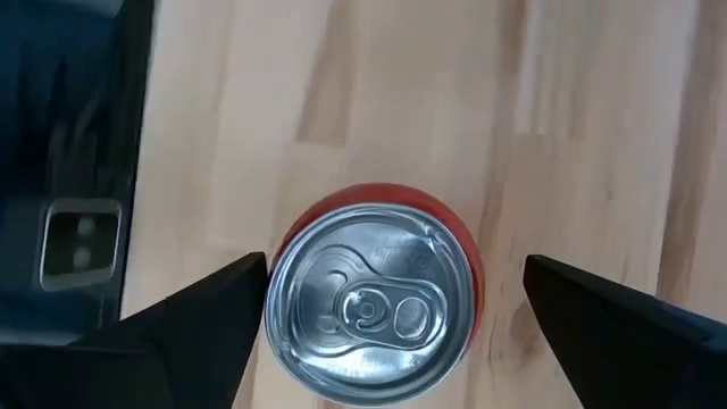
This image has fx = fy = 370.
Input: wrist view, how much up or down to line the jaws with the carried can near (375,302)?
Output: I'd say 0.2in down.
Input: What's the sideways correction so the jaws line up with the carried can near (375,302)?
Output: 0.3in left to line up with the carried can near (375,302).
